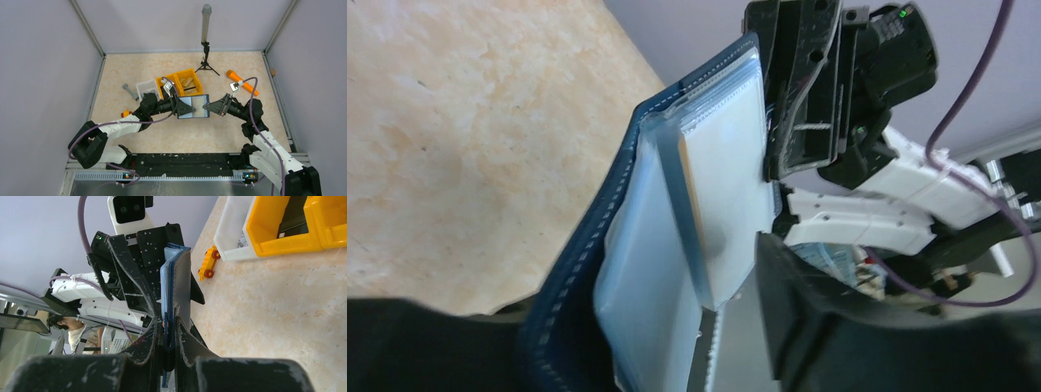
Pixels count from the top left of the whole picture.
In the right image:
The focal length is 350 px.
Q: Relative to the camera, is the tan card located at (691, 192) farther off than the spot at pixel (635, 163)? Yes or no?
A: yes
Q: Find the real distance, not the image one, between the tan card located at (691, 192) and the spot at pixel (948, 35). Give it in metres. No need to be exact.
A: 0.65 m
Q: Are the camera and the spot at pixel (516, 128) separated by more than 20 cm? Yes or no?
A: yes
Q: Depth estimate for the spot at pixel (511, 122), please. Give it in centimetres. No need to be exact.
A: 35 cm
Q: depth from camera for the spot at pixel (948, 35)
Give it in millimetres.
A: 559 mm
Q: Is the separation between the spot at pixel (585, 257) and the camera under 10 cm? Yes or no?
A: yes
